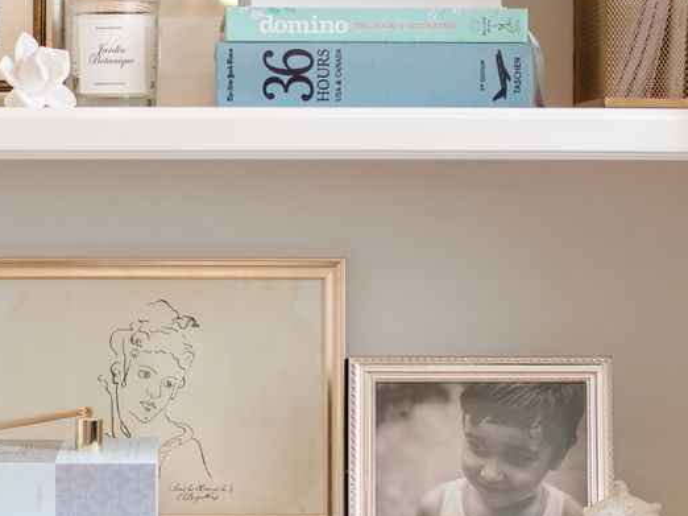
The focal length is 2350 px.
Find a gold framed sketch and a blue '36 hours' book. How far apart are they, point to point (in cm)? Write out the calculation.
Gold framed sketch: at (181, 374), depth ≈ 199.8 cm
Blue '36 hours' book: at (372, 77), depth ≈ 179.1 cm
Difference across the image ≈ 27.2 cm
Depth difference = 199.8 - 179.1 = 20.7 cm
Distance = sqrt(difference across the image^2 + depth difference^2) = sqrt(27.2^2 + 20.7^2) = 34.2 cm
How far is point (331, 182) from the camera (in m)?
2.00
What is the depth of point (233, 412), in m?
2.00
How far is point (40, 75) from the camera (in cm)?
180.7
